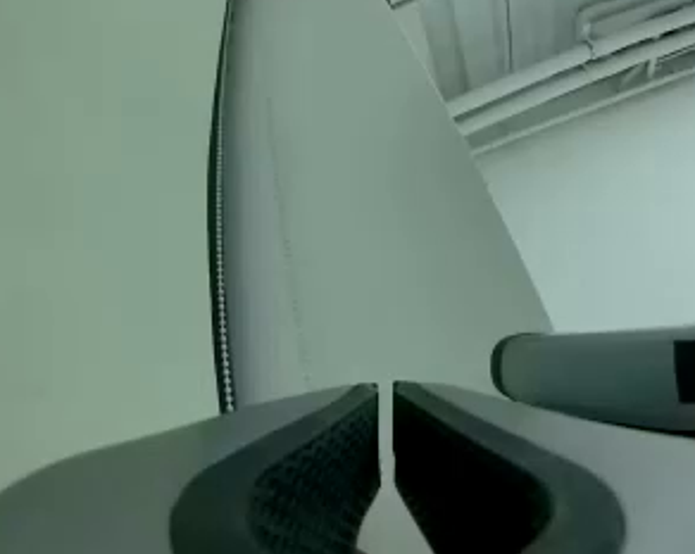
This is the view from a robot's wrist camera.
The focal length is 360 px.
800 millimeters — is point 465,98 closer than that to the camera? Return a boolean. false
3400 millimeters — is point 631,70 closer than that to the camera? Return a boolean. true
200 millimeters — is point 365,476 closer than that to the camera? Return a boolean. true
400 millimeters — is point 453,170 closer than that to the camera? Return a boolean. true
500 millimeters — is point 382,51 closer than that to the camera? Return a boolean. true
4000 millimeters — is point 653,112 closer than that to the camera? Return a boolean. true
